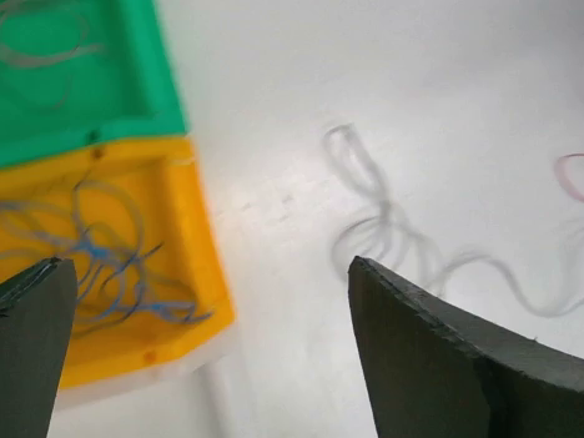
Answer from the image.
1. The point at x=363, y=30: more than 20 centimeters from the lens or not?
yes
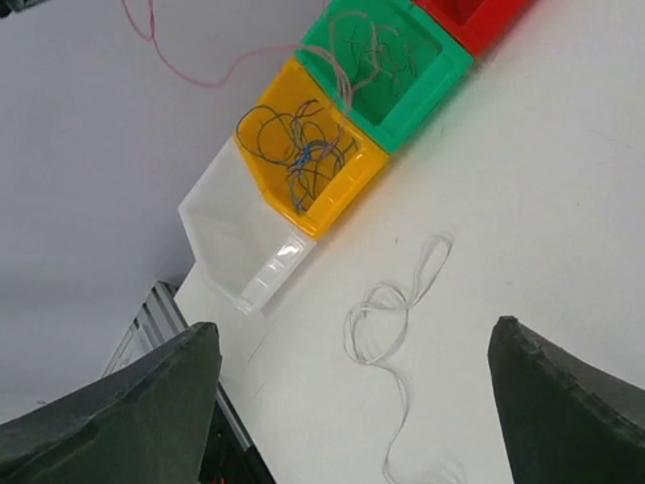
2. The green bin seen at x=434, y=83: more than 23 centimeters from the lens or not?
yes
